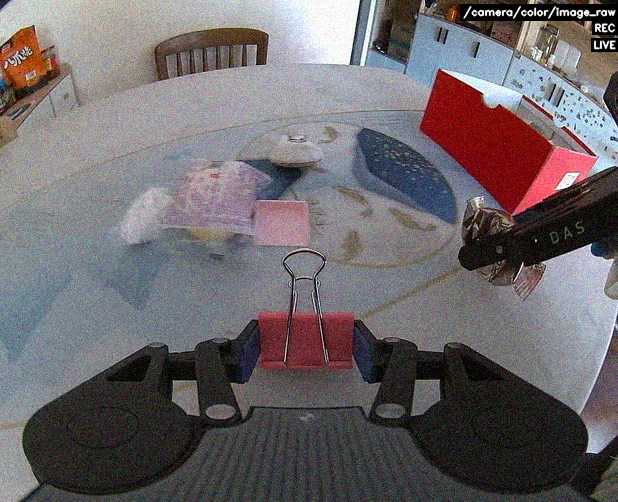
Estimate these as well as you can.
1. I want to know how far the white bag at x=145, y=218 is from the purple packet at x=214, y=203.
2.6 in.
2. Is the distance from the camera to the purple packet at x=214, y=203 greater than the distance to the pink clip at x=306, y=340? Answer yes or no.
Yes.
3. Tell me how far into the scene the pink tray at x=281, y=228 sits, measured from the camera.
9.3 in.
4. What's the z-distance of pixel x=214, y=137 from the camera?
12.9 in.
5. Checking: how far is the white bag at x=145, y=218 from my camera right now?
8.0 in.
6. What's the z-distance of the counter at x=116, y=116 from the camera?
14.7 in.
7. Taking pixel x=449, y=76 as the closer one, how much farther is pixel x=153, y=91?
5.3 in.
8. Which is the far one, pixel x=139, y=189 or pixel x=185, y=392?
Pixel x=139, y=189.
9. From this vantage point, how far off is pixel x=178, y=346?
6.6 in.
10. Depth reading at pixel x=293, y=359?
5.4 in.
